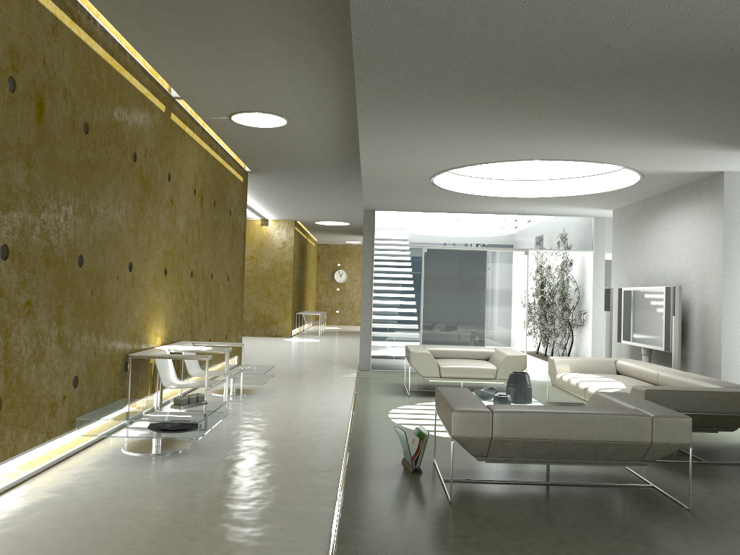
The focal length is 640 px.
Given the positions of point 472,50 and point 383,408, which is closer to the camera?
point 472,50

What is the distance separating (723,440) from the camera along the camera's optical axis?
5.99 meters

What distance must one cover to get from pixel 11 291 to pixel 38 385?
0.72m

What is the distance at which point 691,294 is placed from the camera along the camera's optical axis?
7474 millimetres

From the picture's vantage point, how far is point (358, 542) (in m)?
3.26

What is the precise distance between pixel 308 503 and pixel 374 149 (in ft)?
12.0

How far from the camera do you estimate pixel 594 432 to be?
12.8 ft

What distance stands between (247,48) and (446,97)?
1.86 metres

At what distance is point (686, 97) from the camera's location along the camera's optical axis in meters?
4.46

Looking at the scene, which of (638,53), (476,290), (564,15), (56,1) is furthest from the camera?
(476,290)

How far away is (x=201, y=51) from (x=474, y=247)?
6336 mm

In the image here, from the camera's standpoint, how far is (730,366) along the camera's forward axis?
6.81 m

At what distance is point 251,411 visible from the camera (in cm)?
674

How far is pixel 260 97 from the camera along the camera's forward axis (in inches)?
265

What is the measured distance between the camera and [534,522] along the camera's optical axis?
3627 millimetres

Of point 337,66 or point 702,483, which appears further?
point 337,66

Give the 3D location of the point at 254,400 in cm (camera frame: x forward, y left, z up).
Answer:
(742, 133, -143)

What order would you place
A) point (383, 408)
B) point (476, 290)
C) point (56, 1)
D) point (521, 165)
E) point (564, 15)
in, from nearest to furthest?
1. point (564, 15)
2. point (56, 1)
3. point (383, 408)
4. point (521, 165)
5. point (476, 290)

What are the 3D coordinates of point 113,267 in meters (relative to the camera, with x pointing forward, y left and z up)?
(5.41, 2.16, 0.08)

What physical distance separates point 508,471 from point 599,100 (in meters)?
2.76

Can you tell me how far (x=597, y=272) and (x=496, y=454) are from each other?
24.7ft

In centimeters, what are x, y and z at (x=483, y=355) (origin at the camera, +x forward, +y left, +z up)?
(876, -156, -107)

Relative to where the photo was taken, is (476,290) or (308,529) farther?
(476,290)
